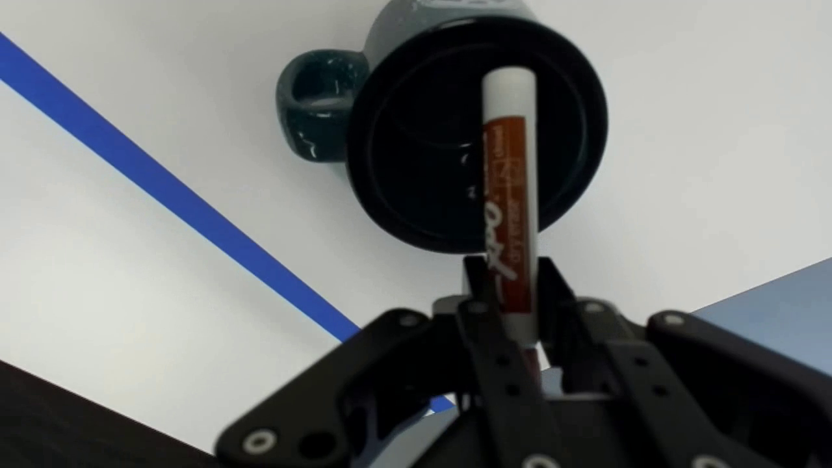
What is the longest dimension of the red-brown label?

approx. 6.2 centimeters

Set the gripper width for the red-brown label: how wide is it?

approx. 1.4 centimeters

What distance separates the red-brown label from the camera?

approx. 15.1 centimeters

